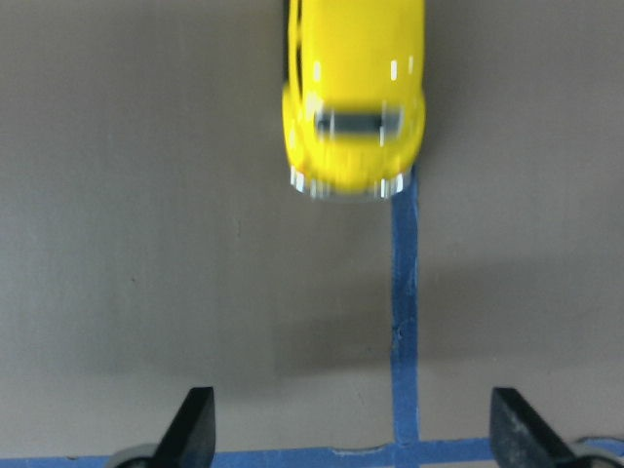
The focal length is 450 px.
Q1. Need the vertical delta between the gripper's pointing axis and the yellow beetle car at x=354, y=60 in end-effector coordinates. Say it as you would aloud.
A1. eleven centimetres up

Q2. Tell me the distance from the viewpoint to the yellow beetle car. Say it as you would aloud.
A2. thirteen centimetres

